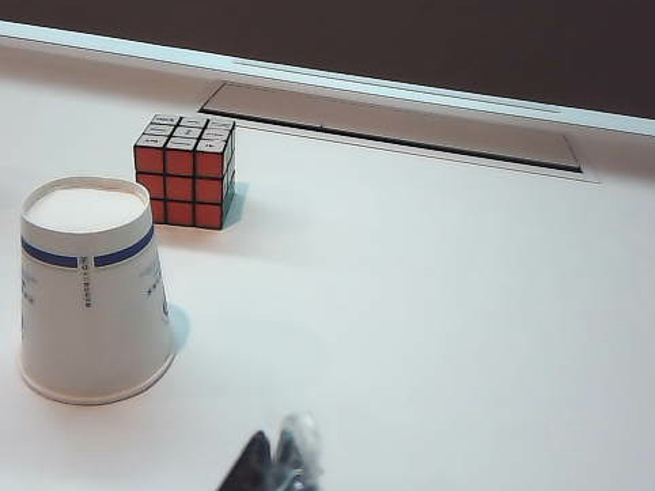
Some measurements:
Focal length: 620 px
<question>Need the left-right offset of the cube @ column 185, row 170 wrt the fingertips. In mm, please.</question>
<answer>left 94 millimetres</answer>
<question>how far is the cube @ column 185, row 170 in front of gripper along the direction its pointing
In mm, please.</question>
<answer>288 millimetres</answer>
